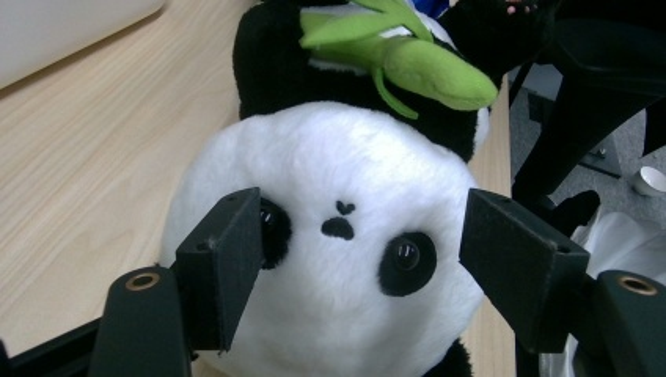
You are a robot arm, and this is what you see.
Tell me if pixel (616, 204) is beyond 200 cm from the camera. No
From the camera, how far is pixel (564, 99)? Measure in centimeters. Somewhere near 39.2 cm.
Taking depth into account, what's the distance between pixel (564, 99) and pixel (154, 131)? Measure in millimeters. Around 427 mm.
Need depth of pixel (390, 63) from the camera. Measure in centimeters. It's roughly 12.5 cm from the lens.
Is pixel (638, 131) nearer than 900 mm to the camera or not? No
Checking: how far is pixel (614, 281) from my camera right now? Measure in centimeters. I'd estimate 5.6 cm.
